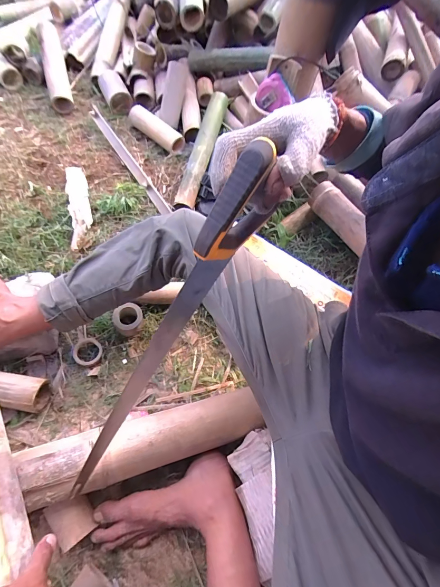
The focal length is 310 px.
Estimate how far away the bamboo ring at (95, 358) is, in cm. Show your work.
Edges: (72, 352), (102, 352)
Physical span: about 7.0 cm
Span in the image = 102 - 72 = 30 px
Distance = focal length * physical span / span in the image = 310 * 7.0 / 30 = 72.3 cm
